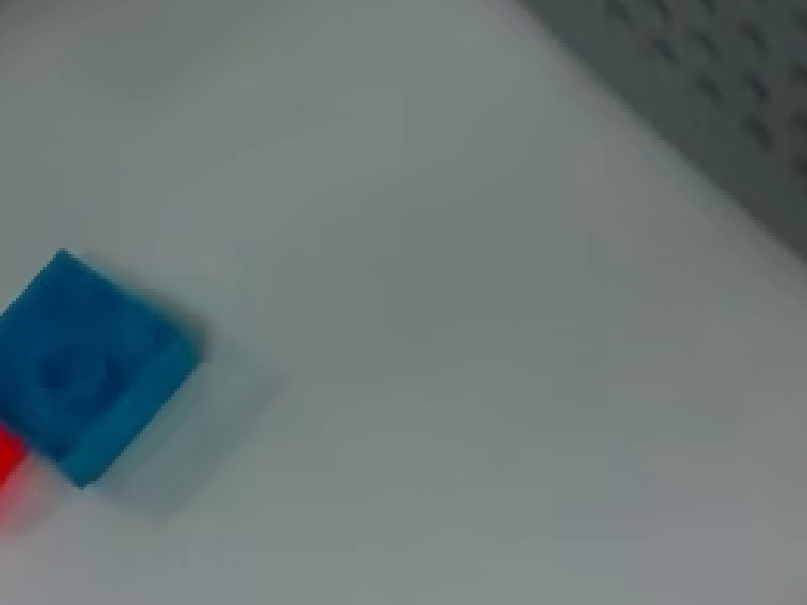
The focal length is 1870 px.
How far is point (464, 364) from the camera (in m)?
0.31
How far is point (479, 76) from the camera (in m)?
0.34
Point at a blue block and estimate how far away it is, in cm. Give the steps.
Pixel: (82, 358)
Edges: (19, 432), (134, 297)
Span in pixels = sqrt((134 - 19)^2 + (432 - 297)^2) = 177 px
Physical span: about 3.1 cm
Depth = focal length * physical span / span in pixels = 1870 * 3.1 / 177 = 32.8 cm
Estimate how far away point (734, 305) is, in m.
0.30
